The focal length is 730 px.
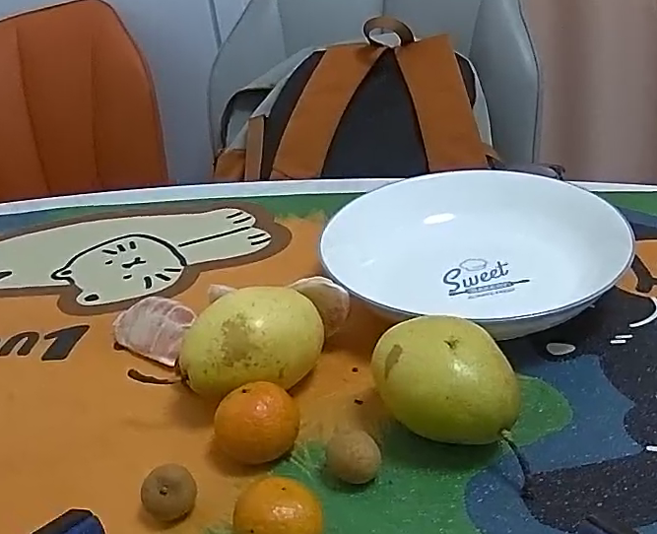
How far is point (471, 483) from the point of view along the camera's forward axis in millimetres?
342

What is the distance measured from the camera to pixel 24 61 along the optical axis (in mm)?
1198

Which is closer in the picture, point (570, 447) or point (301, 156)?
point (570, 447)

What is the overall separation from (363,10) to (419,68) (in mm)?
182

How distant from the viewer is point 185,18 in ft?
4.025

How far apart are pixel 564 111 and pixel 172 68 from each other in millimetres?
896

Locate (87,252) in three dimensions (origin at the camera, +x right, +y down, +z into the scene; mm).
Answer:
(-211, -15, 622)

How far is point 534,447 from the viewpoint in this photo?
35.6 cm

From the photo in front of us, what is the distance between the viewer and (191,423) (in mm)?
406

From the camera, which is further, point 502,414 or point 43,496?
point 43,496

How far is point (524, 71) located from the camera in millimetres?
879

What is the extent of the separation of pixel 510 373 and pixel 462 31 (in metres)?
0.696

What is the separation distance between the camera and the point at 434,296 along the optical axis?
47.6 cm

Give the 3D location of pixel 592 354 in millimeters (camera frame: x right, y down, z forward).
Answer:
(156, 50, 415)

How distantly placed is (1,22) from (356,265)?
1057 mm

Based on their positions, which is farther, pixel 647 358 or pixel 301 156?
pixel 301 156

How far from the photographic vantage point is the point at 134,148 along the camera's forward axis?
1202 millimetres

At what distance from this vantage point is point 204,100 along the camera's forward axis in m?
1.288

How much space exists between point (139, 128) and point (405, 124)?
51.7 cm

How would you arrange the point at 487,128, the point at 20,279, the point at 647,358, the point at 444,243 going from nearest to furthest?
the point at 647,358, the point at 444,243, the point at 20,279, the point at 487,128

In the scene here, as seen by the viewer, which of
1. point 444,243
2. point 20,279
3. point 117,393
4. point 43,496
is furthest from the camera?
point 20,279

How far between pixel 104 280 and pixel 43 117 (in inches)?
30.23

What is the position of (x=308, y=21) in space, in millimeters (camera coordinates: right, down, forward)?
(-29, -355, 1022)
